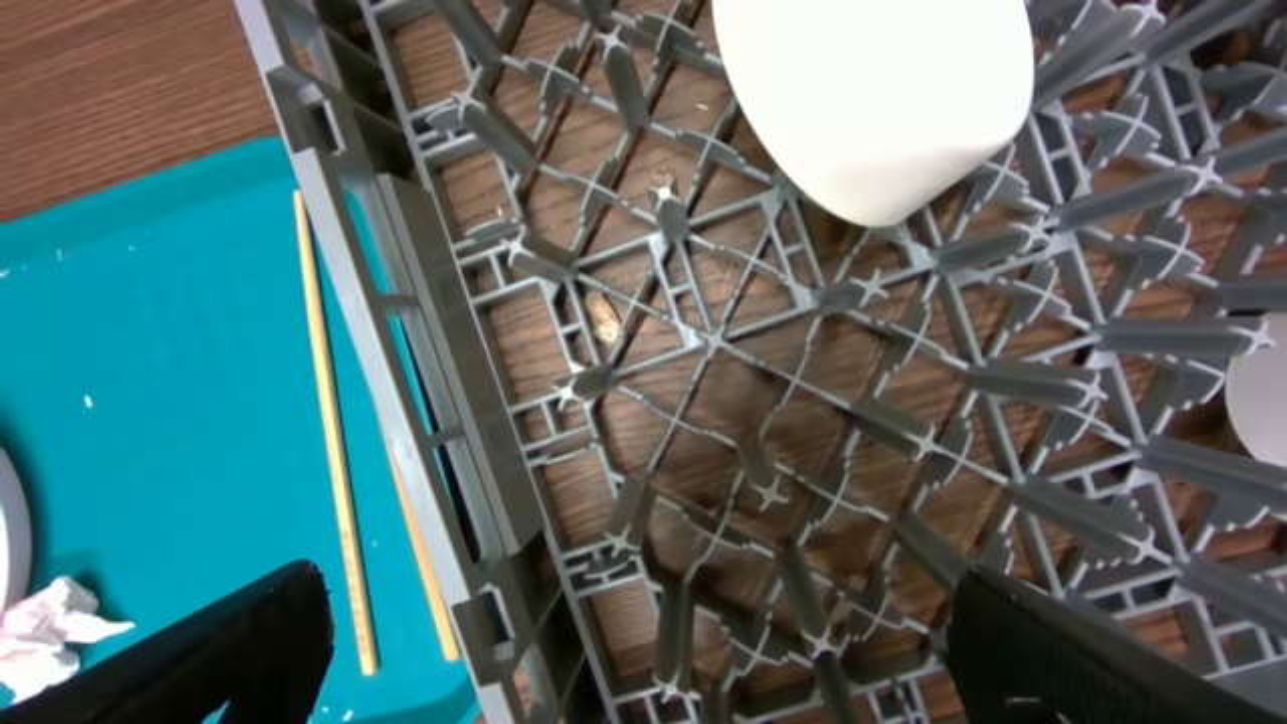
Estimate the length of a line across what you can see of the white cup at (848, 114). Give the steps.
Physical size: about 8.1 cm
Edges: (745, 114), (1026, 114)
Size in pixels = 1026 - 745 = 281 px
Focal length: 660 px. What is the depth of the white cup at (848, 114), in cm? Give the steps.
Distance = focal length * physical size / size in pixels = 660 * 8.1 / 281 = 19.0 cm
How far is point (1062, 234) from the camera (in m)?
0.272
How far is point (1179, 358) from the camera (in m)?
0.263
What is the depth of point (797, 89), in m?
0.186
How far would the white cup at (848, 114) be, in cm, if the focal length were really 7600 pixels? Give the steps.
Distance = focal length * physical size / size in pixels = 7600 * 8.1 / 281 = 219.1 cm
